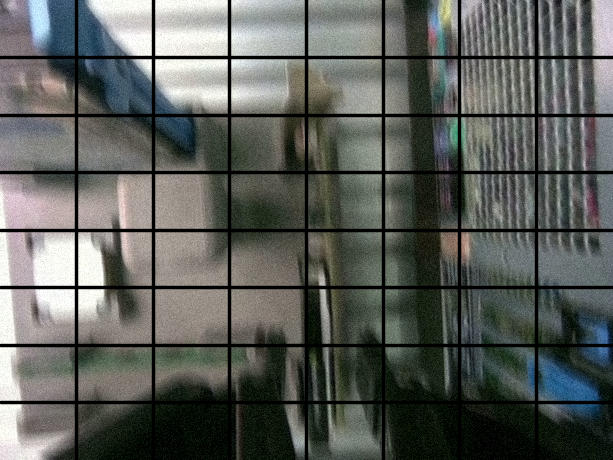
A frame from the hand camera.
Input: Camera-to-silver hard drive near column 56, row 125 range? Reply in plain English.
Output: That's 133 mm.
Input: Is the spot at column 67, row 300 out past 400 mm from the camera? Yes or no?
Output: no
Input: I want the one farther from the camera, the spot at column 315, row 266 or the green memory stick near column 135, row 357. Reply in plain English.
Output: It's the green memory stick near column 135, row 357.
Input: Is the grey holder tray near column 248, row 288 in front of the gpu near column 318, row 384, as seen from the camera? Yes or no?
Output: no
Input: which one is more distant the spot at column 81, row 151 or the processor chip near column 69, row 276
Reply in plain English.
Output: It would be the processor chip near column 69, row 276.
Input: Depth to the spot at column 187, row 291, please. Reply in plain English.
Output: Depth: 247 mm.
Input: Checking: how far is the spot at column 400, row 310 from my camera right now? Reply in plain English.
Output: I'd estimate 258 mm.
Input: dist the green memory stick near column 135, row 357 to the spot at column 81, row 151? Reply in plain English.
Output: Approximately 128 mm.
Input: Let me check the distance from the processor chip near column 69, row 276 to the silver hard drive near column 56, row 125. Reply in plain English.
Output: That's roughly 128 mm.
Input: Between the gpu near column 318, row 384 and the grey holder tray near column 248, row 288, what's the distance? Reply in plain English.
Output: I get 92 mm.
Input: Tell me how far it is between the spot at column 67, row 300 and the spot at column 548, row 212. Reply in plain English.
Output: Best guess: 257 mm.
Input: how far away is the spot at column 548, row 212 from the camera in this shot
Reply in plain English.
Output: About 138 mm.
